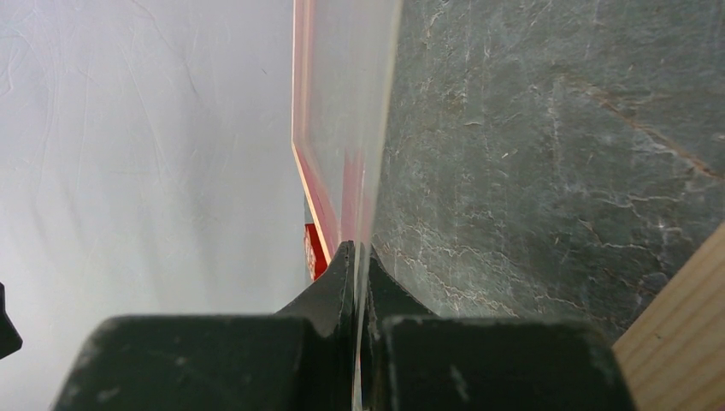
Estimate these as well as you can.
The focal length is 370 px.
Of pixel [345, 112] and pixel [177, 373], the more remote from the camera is pixel [345, 112].
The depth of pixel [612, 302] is 9.2 centimeters.
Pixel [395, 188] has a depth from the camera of 21.9 centimeters.
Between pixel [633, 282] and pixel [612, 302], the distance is 0.8 centimeters.
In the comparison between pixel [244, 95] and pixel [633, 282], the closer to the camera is pixel [633, 282].
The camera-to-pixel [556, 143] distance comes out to 10.5 centimeters.
